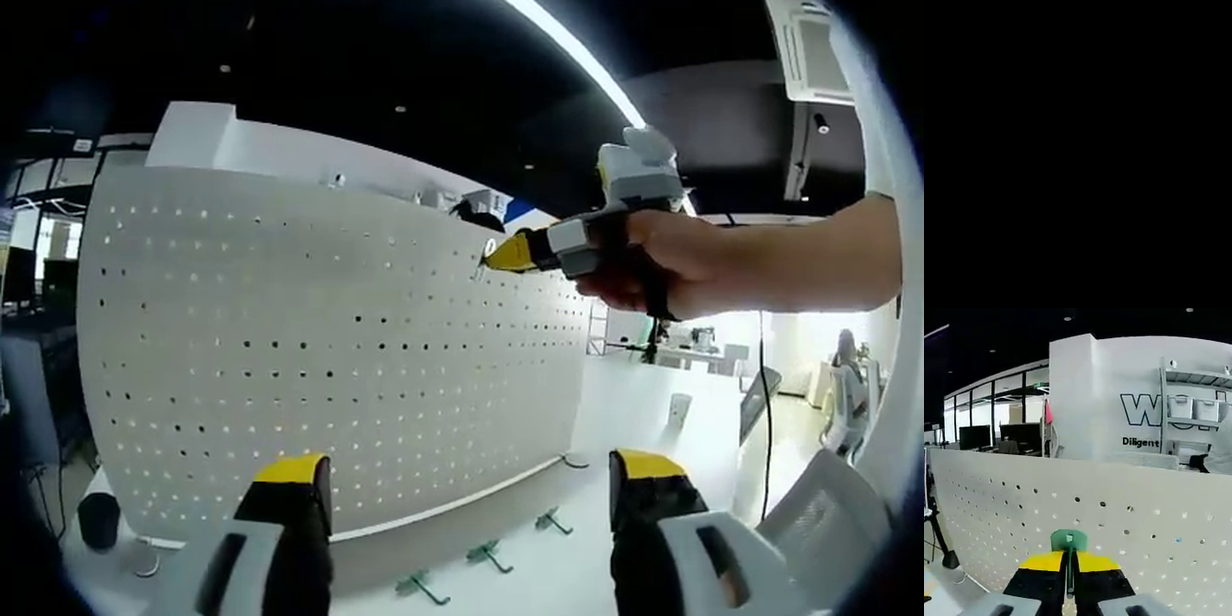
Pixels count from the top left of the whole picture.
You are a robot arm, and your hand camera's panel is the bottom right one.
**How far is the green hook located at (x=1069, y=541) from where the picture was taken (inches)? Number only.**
4.6

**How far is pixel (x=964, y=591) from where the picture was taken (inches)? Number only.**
12.8

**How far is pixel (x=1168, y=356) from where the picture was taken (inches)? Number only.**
81.0

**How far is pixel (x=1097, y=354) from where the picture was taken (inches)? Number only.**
97.0

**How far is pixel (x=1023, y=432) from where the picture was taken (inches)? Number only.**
133.4

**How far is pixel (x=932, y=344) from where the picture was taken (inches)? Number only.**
13.8

